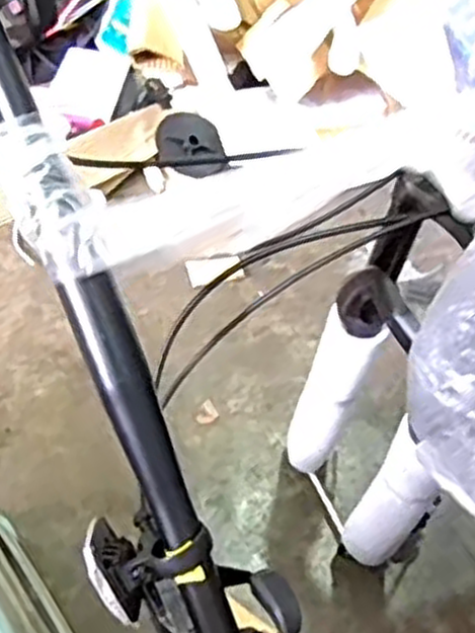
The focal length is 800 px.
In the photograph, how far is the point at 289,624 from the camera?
43.3cm

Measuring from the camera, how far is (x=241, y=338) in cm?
97.9

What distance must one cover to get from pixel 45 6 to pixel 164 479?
0.27 meters

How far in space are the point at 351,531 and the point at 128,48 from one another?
752 millimetres

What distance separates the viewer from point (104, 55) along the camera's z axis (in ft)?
3.89

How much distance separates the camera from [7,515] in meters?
0.88

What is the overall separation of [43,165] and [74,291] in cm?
7.1

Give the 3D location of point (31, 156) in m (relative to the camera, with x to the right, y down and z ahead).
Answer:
(-0.112, -0.088, 0.438)

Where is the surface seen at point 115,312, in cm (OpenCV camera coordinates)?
(-6.7, -0.3, 44.5)

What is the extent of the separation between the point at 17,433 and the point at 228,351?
0.26m

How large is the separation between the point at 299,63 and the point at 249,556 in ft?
2.33

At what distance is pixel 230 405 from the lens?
952 millimetres

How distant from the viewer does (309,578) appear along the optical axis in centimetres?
85.0

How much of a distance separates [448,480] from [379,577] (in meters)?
0.44

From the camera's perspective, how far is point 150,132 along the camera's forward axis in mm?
1132

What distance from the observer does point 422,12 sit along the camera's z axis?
1122 millimetres

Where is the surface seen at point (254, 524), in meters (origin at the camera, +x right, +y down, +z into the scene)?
(0.019, 0.223, 0.877)

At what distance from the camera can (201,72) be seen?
1.16 meters
